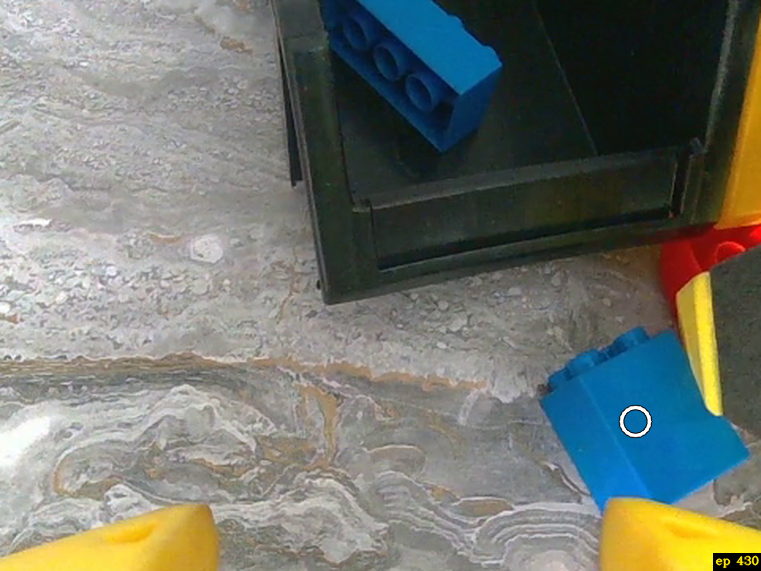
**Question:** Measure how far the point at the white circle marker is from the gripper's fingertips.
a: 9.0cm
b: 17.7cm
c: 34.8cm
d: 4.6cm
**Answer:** a

